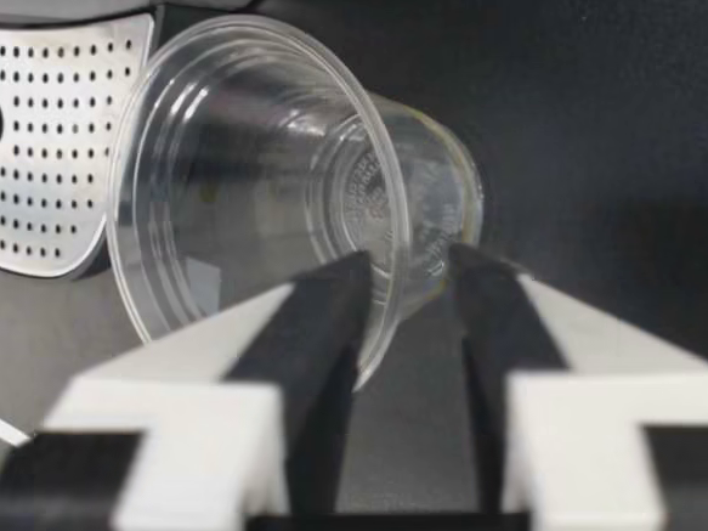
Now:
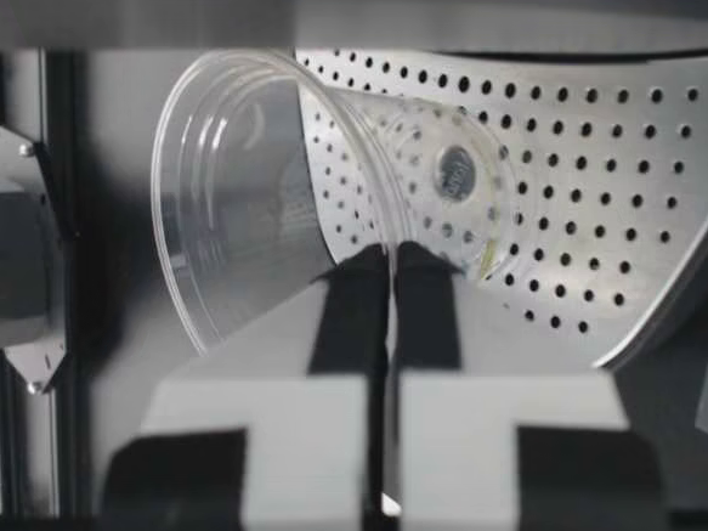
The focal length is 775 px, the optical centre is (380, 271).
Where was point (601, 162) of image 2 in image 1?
[71, 101]
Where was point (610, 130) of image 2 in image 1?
[73, 77]
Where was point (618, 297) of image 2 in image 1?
[93, 202]
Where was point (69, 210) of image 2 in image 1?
out of view
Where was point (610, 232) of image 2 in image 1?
[81, 153]
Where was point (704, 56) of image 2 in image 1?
[114, 20]
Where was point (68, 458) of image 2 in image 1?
out of view
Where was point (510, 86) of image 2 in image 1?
[17, 48]
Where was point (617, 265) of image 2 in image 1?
[87, 177]
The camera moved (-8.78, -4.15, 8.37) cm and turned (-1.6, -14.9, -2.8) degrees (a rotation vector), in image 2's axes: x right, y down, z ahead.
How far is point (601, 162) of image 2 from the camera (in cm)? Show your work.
Match in image 1: (71, 101)
Lens distortion: small
With the camera's turn undone = (71, 101) rotated by (1.6, 14.9, 2.8) degrees = (294, 80)
Shift in x = 294 - 601 = -307 px
Pixels from centre = 294 - 380 = -86 px
Depth = (focal length * move right - pixels from centre * move ahead) / shift = (775 * (-8.78) - (-86) * 8.37) / (-307) = (-6804.5 - (-719.82)) / (-307) = -6084.68 / (-307) = 19.8 cm
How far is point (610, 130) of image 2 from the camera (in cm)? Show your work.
Match in image 1: (73, 77)
Lens distortion: small
With the camera's turn undone = (73, 77) rotated by (1.6, 14.9, 2.8) degrees = (297, 57)
Shift in x = 297 - 610 = -313 px
Pixels from centre = 297 - 380 = -83 px
Depth = (focal length * move right - pixels from centre * move ahead) / shift = (775 * (-8.78) - (-83) * 8.37) / (-313) = (-6804.5 - (-694.71)) / (-313) = -6109.79 / (-313) = 19.5 cm
